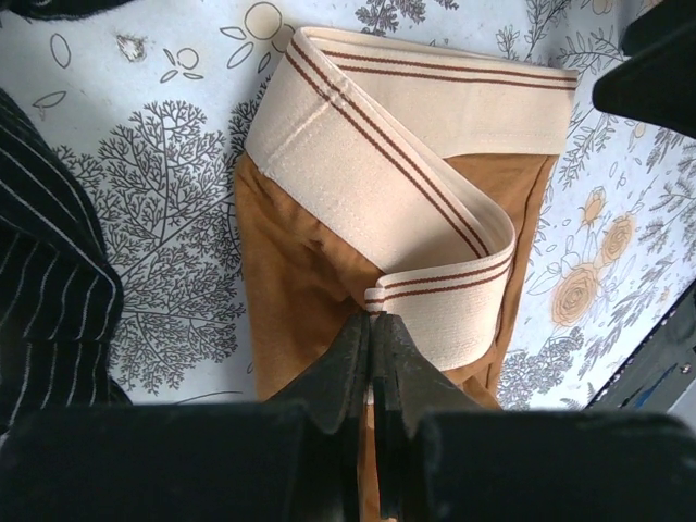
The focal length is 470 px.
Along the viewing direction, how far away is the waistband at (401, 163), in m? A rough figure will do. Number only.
0.14
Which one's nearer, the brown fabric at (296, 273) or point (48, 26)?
point (48, 26)
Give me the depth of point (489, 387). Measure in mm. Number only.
252
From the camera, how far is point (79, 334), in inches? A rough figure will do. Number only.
5
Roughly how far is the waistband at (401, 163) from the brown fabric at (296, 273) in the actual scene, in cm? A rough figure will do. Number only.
5
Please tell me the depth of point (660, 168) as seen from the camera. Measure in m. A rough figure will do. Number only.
0.26
